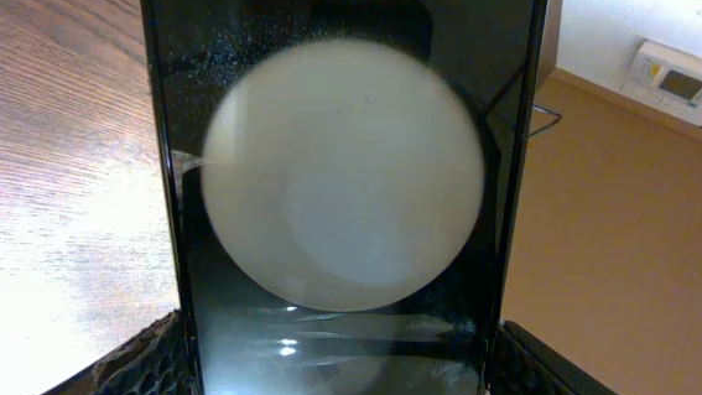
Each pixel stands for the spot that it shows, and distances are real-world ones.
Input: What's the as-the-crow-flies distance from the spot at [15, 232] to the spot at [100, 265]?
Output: 6.4 centimetres.
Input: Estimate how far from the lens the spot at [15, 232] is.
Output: 21.8 centimetres.
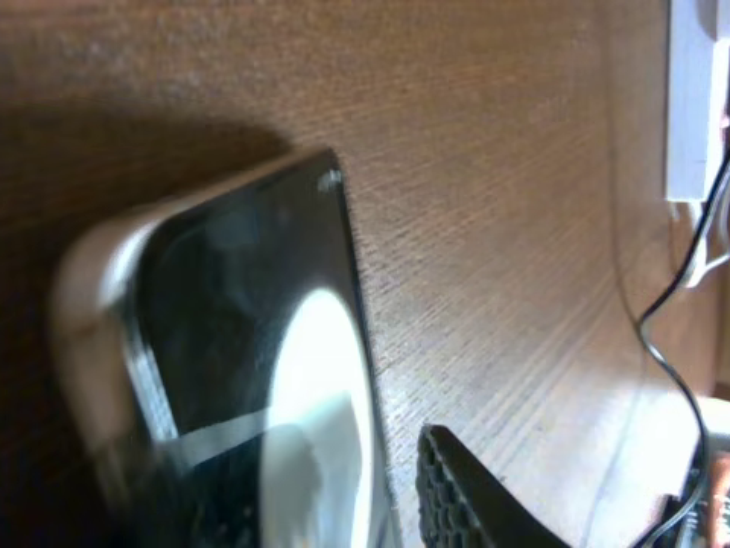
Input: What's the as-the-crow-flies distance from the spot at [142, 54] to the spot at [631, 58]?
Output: 27.6 centimetres.
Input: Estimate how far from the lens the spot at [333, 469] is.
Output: 9.8 centimetres.
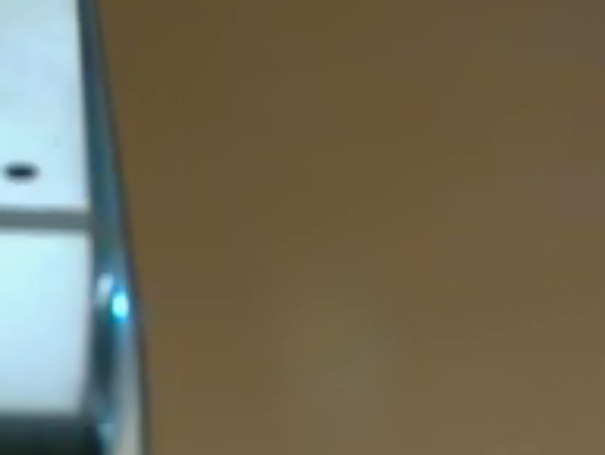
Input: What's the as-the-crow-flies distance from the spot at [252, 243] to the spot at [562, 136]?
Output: 27.7 centimetres.
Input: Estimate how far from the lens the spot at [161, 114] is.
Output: 90.9 centimetres.
